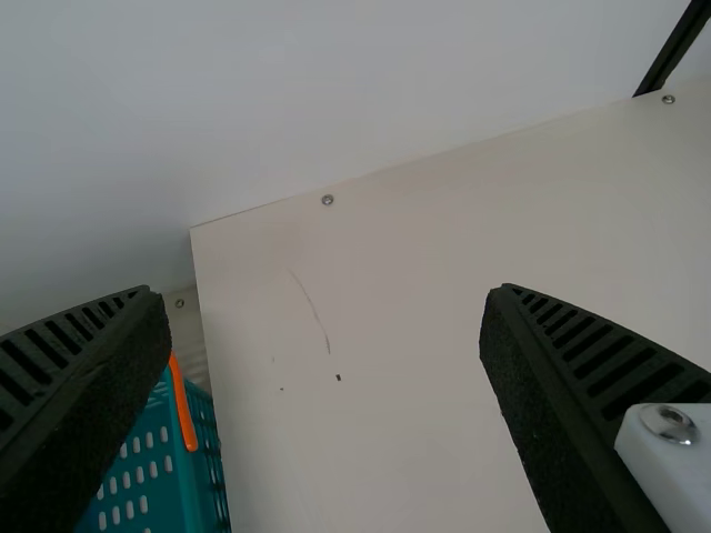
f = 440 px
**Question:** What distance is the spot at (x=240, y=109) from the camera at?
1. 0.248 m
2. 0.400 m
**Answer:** 2. 0.400 m

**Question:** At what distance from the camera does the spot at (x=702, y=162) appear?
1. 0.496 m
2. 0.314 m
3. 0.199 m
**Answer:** 1. 0.496 m

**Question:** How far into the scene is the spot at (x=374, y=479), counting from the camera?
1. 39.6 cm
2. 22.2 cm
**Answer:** 1. 39.6 cm

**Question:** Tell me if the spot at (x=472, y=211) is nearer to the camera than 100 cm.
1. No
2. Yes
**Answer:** 2. Yes

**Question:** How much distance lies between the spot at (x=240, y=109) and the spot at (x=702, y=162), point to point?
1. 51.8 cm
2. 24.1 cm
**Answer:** 1. 51.8 cm

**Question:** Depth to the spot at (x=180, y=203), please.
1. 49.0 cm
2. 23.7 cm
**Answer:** 1. 49.0 cm

